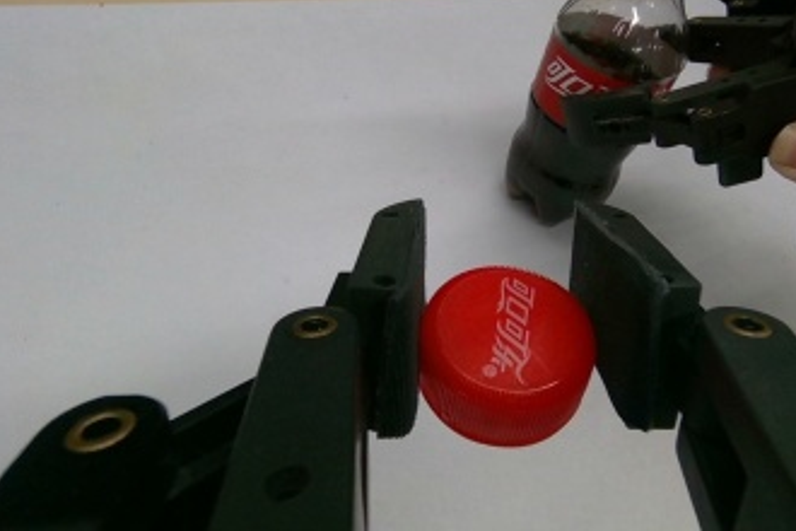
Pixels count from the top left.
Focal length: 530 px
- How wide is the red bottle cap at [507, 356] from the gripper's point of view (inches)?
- 1.2 inches
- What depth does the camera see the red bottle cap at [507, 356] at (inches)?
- 3.4 inches
